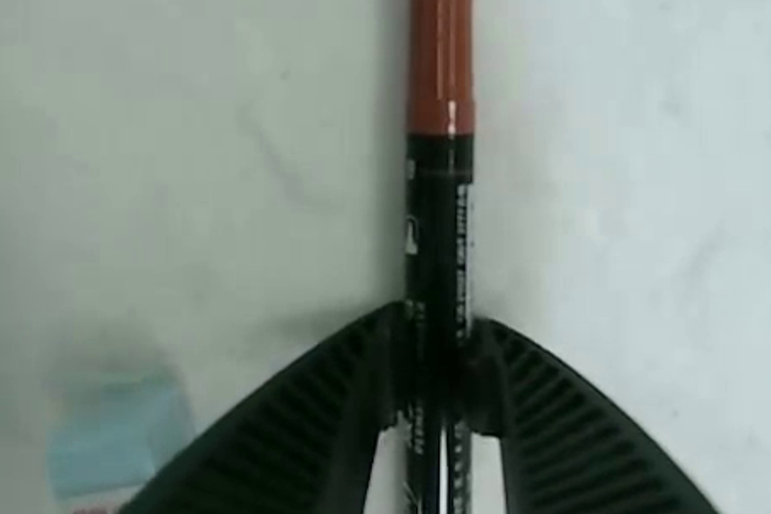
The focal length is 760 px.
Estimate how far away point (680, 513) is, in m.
0.085
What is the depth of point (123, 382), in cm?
13.6
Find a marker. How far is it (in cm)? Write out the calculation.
Position in the image: (440, 60)
Endpoints: (407, 282), (470, 282)
Size in pixels = 470 - 407 = 63 px
True size: about 1.0 cm
Distance = focal length * true size / size in pixels = 760 * 1.0 / 63 = 12.1 cm
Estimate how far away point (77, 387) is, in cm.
13.7
